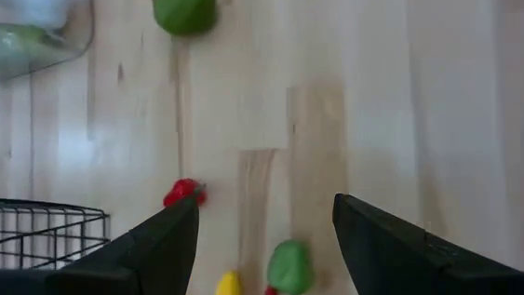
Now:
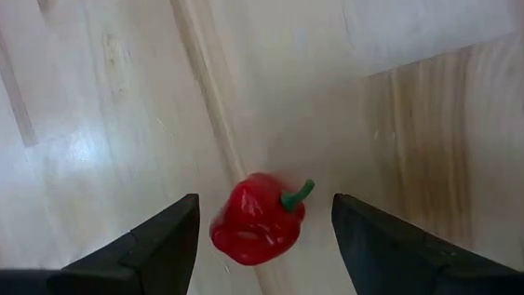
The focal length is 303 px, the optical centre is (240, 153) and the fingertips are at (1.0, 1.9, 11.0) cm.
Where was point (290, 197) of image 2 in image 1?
[197, 188]
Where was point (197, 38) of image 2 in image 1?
[183, 114]
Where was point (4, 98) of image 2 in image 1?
[84, 113]
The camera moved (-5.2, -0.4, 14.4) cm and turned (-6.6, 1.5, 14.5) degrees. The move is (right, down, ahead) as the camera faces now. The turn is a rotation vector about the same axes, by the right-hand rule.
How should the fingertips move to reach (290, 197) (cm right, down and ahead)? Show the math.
Match in image 1: (197, 188)
Lens distortion: small
Without the rotation = (197, 188) rotated by (6.6, -1.5, -14.5) degrees = (195, 164)
Shift in x = 195 - 290 = -95 px
Pixels from centre = 195 - 240 = -45 px
Depth = (focal length × move right - pixels from centre × move ahead) / shift = (303 × (-5.2) - (-45) × 14.4) / (-95) = (-1575.6 - (-648)) / (-95) = -927.6 / (-95) = 9.8 cm
Right of the camera = (x - centre x) × depth / focal length = (290 - 240) × 9.8 / 303 = 1.6 cm
Down from the camera = (y - centre y) × depth / focal length = (197 - 153) × 9.8 / 303 = 1.4 cm
From the fingertips = (right, down, depth) - fingertips = (1.6, 1.4, 9.8) - (1.0, 1.9, 11.0) = (0.6, -0.5, -1.2) cm
Between the fingers? yes
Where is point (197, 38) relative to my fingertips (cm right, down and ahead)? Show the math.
Match in image 1: (183, 114)
Lens distortion: small
Without the rotation = (183, 114) rotated by (6.6, -1.5, -14.5) degrees = (161, 95)
Shift in y = 95 - 38 = 57 px
Pixels from centre = 95 - 153 = -58 px
Depth = (focal length × move down - pixels from centre × move ahead) / shift = (303 × (-0.4) - (-58) × 14.4) / 57 = (-121.2 - (-835.2)) / 57 = 714 / 57 = 12.5 cm
Right of the camera = (x - centre x) × depth / focal length = (197 - 240) × 12.5 / 303 = -1.8 cm
Down from the camera = (y - centre y) × depth / focal length = (38 - 153) × 12.5 / 303 = -4.7 cm
From the fingertips = (right, down, depth) - fingertips = (-1.8, -4.7, 12.5) - (1.0, 1.9, 11.0) = (-2.8, -6.6, 1.5) cm
Between the fingers? no
